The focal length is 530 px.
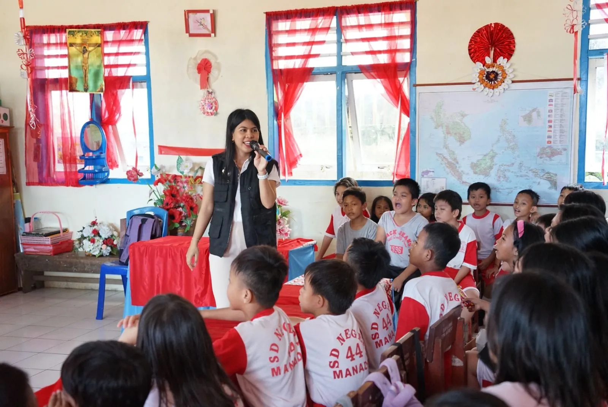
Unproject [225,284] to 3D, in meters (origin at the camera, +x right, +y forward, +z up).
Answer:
(-0.41, 2.78, -0.43)

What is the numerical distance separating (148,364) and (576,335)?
2.90 feet

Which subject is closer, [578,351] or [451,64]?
[578,351]

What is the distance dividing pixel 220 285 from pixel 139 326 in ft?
4.96

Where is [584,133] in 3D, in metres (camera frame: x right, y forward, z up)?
(2.24, 4.23, 0.56)

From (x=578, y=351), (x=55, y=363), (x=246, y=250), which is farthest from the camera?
(x=55, y=363)

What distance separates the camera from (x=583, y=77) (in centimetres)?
417

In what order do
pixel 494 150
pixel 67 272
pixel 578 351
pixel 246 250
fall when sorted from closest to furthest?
pixel 578 351 < pixel 246 250 < pixel 494 150 < pixel 67 272

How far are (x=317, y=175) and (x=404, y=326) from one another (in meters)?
3.05

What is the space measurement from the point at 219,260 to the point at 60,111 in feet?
11.7

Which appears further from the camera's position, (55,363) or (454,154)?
(454,154)

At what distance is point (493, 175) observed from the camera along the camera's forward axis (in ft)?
14.6

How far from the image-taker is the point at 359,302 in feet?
6.84

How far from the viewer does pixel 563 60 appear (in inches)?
166

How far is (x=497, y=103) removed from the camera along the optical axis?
4.39m

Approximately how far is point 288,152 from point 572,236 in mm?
3300

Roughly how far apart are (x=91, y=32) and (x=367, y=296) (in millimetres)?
4448

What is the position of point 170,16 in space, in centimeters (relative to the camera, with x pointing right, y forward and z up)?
(-130, 514, 182)

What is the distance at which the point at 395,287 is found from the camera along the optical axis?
10.4 feet

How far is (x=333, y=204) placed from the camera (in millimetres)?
4887

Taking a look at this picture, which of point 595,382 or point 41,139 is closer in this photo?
point 595,382

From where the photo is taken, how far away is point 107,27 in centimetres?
528

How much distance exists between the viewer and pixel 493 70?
4355 millimetres
